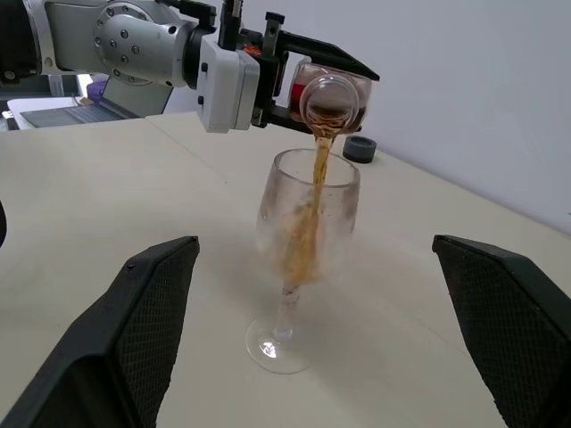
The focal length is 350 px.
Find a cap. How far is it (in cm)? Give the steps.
Position in the image: (359, 149)
Opposite edges: (345, 146), (374, 153)
Size in pixels = sqrt((374 - 345)^2 + (153 - 146)^2) = 30 px
True size ≈ 5.8 cm
Depth = focal length * true size / size in pixels = 350 * 5.8 / 30 = 67.7 cm
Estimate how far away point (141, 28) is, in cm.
23.9
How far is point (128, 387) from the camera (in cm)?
6.1
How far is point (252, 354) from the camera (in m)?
0.293
